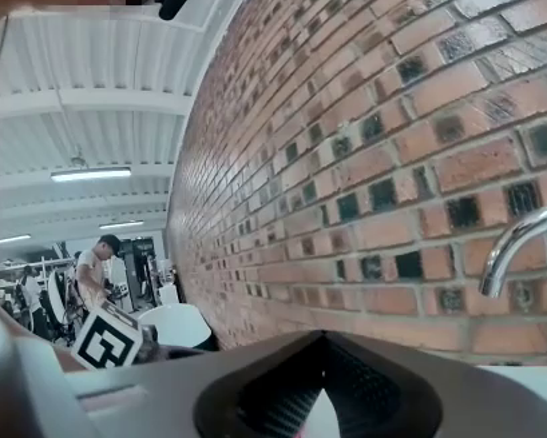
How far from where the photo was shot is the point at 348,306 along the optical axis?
0.37 metres

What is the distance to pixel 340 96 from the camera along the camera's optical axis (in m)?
0.36

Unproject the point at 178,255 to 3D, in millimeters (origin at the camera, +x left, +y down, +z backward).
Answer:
(1483, 543, -3088)

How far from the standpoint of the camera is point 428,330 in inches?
8.89

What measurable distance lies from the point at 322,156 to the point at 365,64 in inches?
7.90

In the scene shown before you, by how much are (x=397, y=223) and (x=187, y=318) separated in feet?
7.33

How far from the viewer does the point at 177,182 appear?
2598 millimetres

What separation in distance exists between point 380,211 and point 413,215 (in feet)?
0.19

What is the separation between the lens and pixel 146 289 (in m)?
4.28

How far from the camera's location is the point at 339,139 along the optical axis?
370mm

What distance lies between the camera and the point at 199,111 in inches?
56.72

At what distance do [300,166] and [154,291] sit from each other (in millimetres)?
4521

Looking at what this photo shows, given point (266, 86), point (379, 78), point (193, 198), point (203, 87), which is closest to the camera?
point (379, 78)

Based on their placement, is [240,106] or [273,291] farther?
[240,106]

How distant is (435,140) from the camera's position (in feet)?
0.71

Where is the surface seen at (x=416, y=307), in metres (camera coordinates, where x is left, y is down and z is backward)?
(-0.220, 0.141, -0.246)

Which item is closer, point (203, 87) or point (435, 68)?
point (435, 68)

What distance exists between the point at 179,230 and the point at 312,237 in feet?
8.42

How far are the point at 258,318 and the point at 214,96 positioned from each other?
1.19m

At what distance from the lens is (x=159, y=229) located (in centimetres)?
478.8

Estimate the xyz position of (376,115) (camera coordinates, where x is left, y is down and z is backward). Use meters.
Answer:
(-0.165, -0.181, -0.295)

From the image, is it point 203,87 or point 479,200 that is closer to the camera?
point 479,200

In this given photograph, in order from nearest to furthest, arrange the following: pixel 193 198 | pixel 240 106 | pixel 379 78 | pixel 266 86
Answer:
1. pixel 379 78
2. pixel 266 86
3. pixel 240 106
4. pixel 193 198
